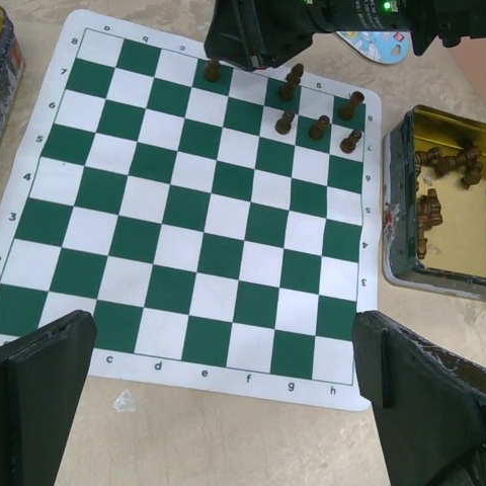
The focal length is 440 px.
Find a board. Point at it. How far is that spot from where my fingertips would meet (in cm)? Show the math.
Where the fingertips would meet: pixel (228, 321), depth ~ 14.8 cm
Board: pixel (186, 222), depth ~ 38.2 cm
Ahead = object depth - fingertip depth = 38.2 - 14.8 = 23.4 cm
Right of the fingertips ~ -4.9 cm
Down from the fingertips ~ -4.7 cm
Total distance = sqrt(ahead**2 + right**2 + down**2) = sqrt(23.4**2 + (-4.9)**2 + (-4.7)**2) = 24.4 cm
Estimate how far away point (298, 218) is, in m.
0.409
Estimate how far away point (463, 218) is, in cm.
45.7
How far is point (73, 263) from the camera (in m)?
0.348
